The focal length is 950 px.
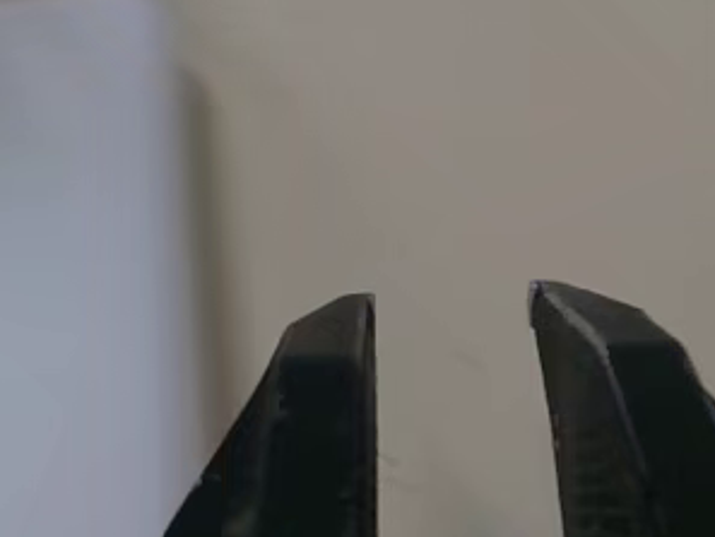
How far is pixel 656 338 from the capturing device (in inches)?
3.03

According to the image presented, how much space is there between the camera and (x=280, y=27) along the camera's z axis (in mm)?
241

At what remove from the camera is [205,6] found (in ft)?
0.81

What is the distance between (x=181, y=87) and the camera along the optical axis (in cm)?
22.8

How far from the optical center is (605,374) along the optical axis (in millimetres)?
74

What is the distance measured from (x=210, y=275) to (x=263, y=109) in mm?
49

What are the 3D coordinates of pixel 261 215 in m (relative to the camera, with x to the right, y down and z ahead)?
(-0.021, -0.011, 0.203)

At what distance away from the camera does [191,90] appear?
22.7cm

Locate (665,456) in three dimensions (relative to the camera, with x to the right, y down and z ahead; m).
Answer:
(0.021, 0.013, 0.067)

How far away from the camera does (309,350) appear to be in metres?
0.08

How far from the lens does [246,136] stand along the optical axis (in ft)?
0.71

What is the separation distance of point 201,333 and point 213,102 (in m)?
0.07

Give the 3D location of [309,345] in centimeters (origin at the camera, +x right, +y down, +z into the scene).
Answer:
(-0.4, 0.6, 7.9)

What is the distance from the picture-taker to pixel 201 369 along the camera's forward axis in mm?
176
